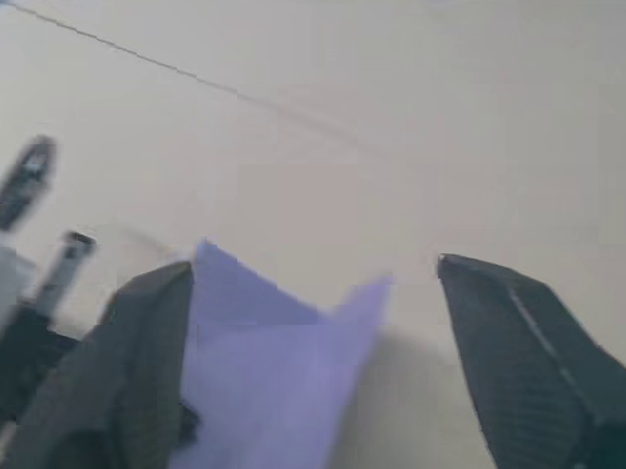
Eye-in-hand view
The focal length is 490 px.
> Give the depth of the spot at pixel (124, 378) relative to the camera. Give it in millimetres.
59
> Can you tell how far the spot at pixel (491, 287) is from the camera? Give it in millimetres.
80
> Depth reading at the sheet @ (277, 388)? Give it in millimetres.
224
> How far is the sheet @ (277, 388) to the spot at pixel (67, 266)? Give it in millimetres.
106
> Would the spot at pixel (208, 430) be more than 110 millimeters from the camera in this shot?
yep
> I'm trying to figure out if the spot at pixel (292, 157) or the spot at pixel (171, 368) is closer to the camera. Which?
spot at pixel (171, 368)
